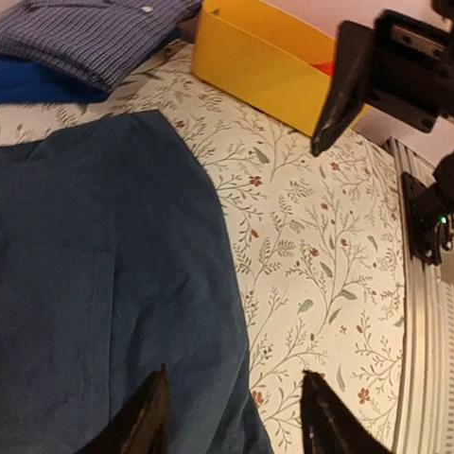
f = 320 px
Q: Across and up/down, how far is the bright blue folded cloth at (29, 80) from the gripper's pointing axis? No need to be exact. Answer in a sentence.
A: The in-plane displacement from the gripper axis to the bright blue folded cloth at (29, 80) amounts to 25 cm left and 11 cm up.
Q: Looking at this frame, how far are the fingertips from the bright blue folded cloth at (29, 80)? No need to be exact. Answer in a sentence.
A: The separation between the fingertips and the bright blue folded cloth at (29, 80) measures 41 cm.
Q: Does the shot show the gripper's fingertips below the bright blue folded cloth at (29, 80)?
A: Yes.
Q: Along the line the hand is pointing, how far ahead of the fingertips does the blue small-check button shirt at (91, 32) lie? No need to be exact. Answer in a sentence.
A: Along where the gripper points, the separation between its tips and the blue small-check button shirt at (91, 32) is 34 cm.
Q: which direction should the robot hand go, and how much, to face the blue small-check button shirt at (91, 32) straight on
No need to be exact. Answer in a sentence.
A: The planar move that aligns the end effector with the blue small-check button shirt at (91, 32) is 18 cm left and 16 cm up.
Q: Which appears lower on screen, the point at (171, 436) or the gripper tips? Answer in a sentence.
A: In the photo, the point at (171, 436) appears lower than the gripper tips.
